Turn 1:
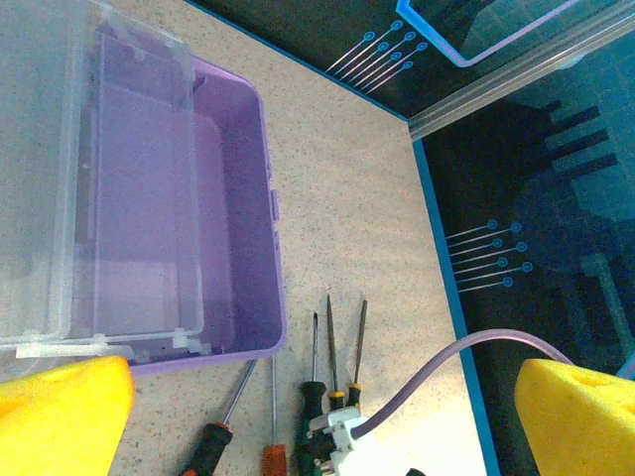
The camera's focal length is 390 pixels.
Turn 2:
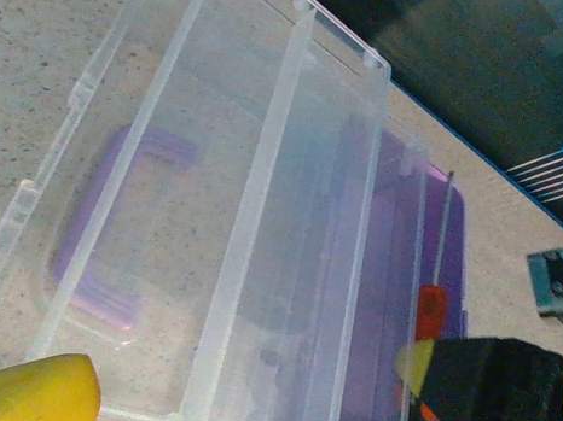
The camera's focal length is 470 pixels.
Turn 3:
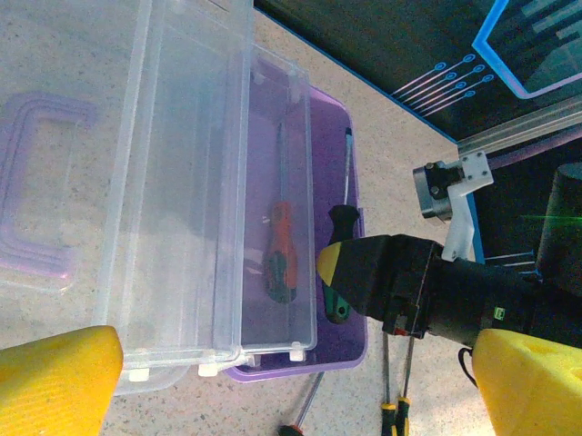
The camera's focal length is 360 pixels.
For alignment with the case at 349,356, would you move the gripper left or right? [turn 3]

Right

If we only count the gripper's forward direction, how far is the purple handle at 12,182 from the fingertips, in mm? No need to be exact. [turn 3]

148 mm

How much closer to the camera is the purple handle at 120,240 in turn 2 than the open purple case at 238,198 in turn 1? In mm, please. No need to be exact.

105 mm

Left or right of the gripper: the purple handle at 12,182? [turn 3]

Left

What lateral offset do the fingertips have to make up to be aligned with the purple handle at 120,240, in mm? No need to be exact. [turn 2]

131 mm left

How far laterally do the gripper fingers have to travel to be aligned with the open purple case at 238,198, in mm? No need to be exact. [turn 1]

88 mm left

